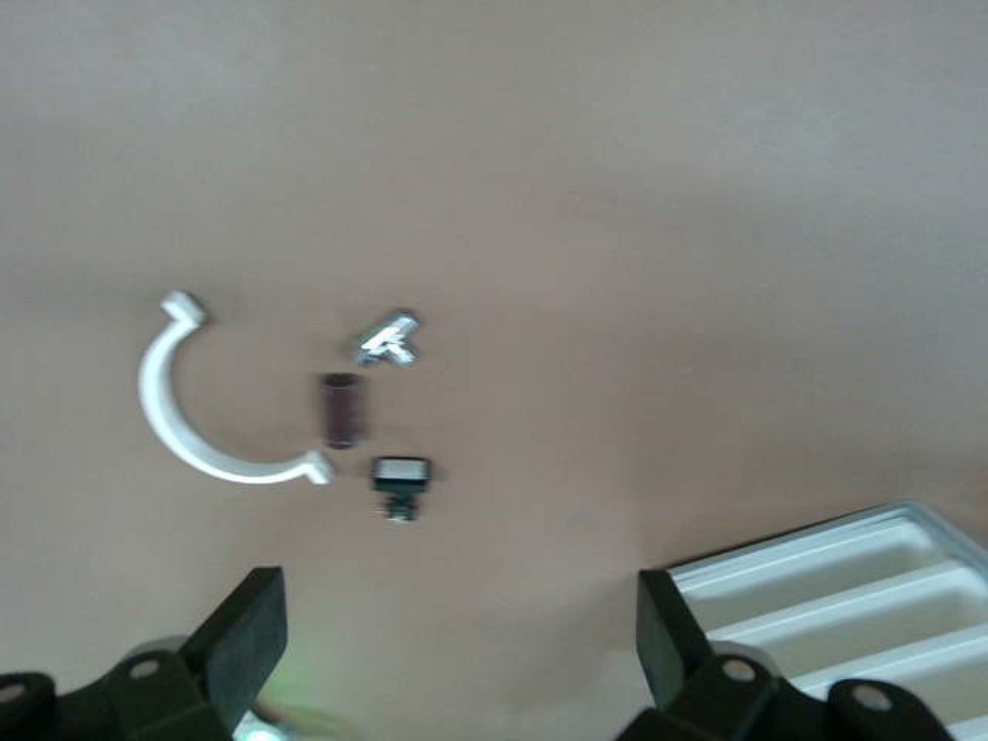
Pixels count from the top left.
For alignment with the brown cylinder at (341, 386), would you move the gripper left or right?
Left

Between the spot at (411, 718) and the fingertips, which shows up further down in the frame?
The spot at (411, 718)

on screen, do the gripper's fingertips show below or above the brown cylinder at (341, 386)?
Below

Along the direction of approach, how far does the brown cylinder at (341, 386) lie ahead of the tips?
Roughly 33.6 centimetres

